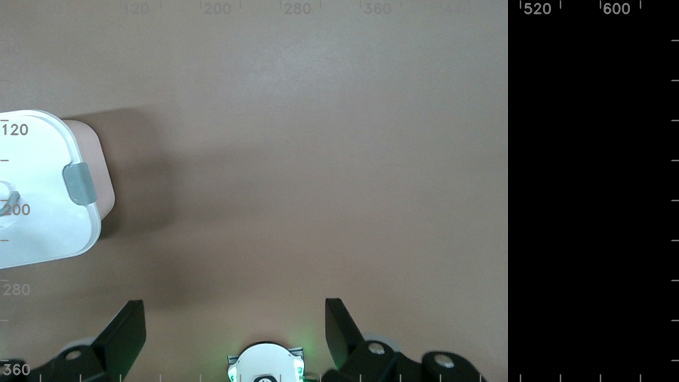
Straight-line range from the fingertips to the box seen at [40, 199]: 18 inches.
